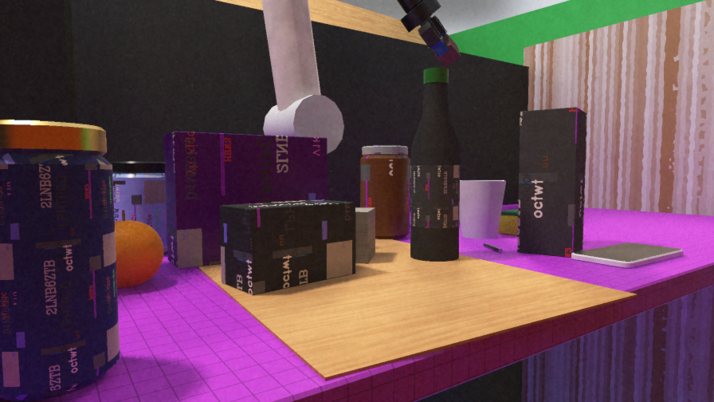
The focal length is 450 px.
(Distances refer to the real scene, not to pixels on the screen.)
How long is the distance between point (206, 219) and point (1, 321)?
0.307 meters

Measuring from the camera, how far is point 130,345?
28.4 cm

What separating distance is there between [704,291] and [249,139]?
1167 mm

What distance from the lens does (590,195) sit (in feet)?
4.319

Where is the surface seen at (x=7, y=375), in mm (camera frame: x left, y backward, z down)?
(163, -209, 81)

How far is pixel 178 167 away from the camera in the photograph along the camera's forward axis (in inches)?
19.39

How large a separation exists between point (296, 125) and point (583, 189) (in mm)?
420

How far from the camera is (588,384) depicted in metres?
1.345

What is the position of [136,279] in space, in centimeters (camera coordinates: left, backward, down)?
(20.4, -41.4, 7.3)

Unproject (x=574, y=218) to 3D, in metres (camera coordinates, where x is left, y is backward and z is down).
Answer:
(-0.272, -0.561, 0.021)

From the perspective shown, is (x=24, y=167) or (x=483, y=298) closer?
(x=24, y=167)

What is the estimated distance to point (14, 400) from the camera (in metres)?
0.215

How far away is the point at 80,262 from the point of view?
0.220 metres

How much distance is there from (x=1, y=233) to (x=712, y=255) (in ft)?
2.384

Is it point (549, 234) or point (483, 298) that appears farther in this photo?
point (549, 234)

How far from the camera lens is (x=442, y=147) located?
0.525 m

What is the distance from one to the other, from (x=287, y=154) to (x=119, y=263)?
0.234 m

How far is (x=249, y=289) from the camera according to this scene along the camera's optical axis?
0.395 metres

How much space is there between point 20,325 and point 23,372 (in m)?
0.022

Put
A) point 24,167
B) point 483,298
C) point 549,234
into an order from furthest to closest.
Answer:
point 549,234, point 483,298, point 24,167

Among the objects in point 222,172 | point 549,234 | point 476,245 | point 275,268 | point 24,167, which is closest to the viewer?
point 24,167

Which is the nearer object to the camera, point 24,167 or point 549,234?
point 24,167

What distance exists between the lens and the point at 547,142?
22.56 inches
